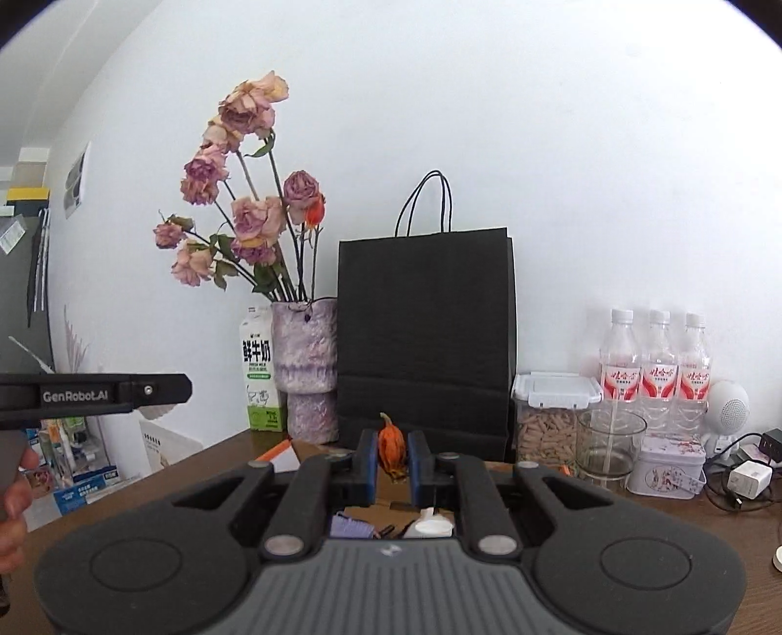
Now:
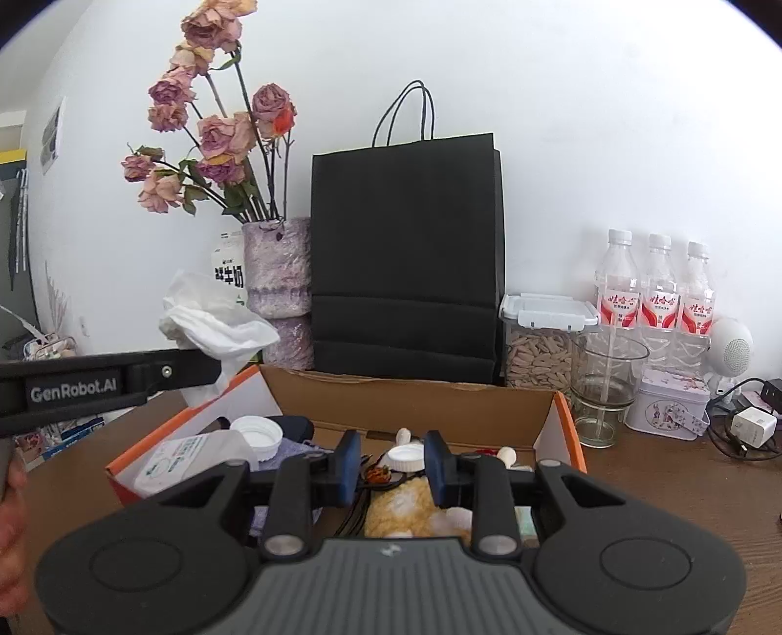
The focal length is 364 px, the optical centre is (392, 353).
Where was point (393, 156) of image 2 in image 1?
[414, 246]
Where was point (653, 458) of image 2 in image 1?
hidden
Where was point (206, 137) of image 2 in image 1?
[239, 219]
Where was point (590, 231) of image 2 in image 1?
[595, 310]
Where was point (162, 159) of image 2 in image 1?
[193, 230]
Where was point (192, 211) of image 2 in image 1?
[222, 286]
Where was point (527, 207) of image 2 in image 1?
[536, 291]
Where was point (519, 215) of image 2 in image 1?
[529, 298]
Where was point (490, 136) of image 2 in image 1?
[504, 230]
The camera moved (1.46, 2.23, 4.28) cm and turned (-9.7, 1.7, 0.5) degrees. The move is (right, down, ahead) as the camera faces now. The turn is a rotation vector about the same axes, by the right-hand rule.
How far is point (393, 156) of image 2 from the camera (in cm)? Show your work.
Match in image 1: (414, 246)
Lens distortion: too large to triangulate
Depth by eye ~ 40.2 cm
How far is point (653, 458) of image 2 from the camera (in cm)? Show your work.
Match in image 1: hidden, so can't triangulate
Depth by eye ~ 30.3 cm
